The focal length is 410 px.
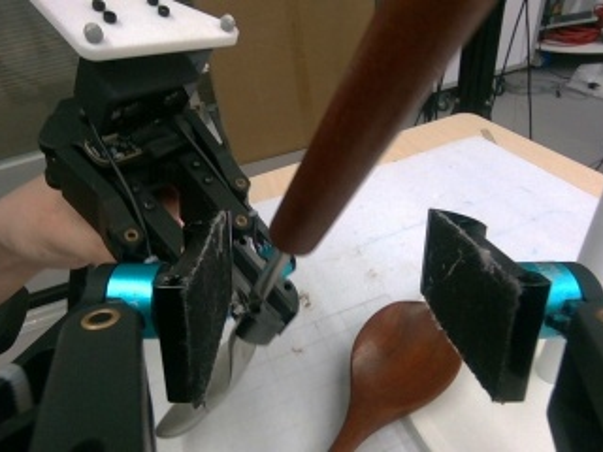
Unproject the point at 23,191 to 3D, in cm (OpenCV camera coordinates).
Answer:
(-14.6, -1.8, 20.9)

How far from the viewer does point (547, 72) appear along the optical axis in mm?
2400

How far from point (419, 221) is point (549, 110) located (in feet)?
6.561

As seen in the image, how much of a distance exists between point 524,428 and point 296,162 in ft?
5.556

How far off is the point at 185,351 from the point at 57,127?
0.477 ft

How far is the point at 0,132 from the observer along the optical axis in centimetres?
220.2

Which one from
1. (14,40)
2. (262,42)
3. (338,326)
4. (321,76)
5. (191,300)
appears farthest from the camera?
(14,40)

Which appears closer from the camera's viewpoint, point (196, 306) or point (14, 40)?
point (196, 306)

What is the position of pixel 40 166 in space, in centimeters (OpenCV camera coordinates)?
(-144.9, -33.0, 220.8)

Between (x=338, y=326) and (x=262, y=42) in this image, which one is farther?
(x=262, y=42)

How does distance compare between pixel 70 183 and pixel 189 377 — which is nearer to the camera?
pixel 189 377

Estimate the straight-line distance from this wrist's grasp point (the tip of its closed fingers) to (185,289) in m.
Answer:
0.051

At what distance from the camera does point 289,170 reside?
23.60 inches

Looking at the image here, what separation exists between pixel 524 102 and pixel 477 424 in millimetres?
2274

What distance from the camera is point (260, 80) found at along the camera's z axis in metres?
1.760

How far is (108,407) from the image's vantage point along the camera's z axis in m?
0.049

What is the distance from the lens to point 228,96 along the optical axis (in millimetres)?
1763

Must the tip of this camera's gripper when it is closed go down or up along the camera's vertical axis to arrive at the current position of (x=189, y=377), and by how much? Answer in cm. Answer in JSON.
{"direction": "down", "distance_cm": 2.1}

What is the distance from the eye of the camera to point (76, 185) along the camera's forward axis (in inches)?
6.53

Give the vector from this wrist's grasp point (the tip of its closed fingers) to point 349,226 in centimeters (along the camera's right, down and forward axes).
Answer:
(4.8, -0.5, 34.5)

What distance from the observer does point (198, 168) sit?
0.631ft

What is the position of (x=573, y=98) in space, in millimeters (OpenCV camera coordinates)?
(1367, -640, 2093)

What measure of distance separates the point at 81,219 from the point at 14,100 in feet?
8.324

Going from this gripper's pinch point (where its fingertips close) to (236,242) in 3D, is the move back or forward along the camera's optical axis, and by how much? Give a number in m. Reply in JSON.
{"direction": "forward", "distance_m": 0.062}

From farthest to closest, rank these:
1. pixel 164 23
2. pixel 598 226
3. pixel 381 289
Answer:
pixel 381 289, pixel 598 226, pixel 164 23

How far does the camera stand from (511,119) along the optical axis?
6.611 feet

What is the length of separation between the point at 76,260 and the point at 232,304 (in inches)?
3.57
